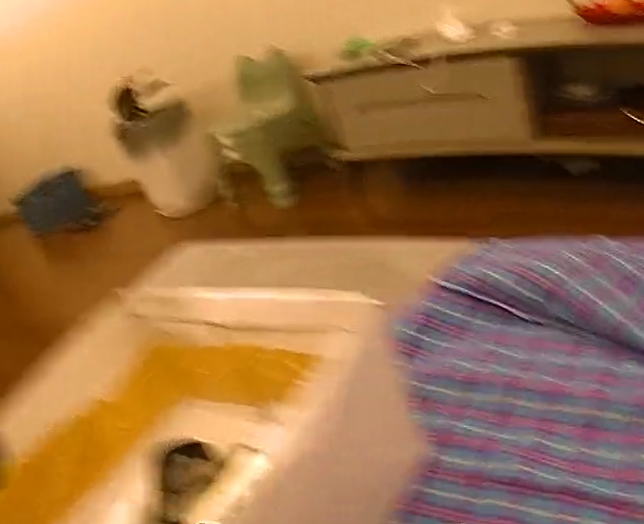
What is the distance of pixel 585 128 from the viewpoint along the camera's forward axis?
4.540 feet

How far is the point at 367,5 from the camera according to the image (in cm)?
182.1

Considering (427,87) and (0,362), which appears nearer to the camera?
(427,87)

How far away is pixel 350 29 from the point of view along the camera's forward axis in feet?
6.25

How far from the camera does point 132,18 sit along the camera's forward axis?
2.36 meters

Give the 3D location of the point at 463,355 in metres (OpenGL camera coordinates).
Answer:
(0.101, -0.065, -0.408)

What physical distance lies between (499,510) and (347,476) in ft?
0.32

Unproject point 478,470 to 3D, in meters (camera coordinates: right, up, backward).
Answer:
(0.093, -0.120, -0.320)

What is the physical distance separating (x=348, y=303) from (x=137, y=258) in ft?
6.86

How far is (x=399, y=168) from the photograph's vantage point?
204.5cm

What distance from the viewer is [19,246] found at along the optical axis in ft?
10.82

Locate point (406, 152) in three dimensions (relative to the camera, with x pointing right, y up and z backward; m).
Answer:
(0.244, 0.328, -1.706)

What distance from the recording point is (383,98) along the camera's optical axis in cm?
163.5

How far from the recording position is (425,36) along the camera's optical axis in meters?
1.71

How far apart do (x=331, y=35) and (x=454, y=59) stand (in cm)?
65.5

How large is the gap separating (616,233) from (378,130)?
74.5cm

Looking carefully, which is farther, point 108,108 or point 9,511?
point 108,108

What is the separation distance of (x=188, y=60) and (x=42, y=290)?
3.885 ft

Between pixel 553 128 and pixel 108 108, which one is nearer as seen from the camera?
pixel 553 128

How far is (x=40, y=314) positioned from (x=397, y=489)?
2.23 m

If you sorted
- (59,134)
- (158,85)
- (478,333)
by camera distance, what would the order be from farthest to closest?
1. (59,134)
2. (158,85)
3. (478,333)

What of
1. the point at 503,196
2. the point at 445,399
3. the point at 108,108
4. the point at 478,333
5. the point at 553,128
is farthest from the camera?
the point at 108,108

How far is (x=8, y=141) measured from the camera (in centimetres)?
347.5
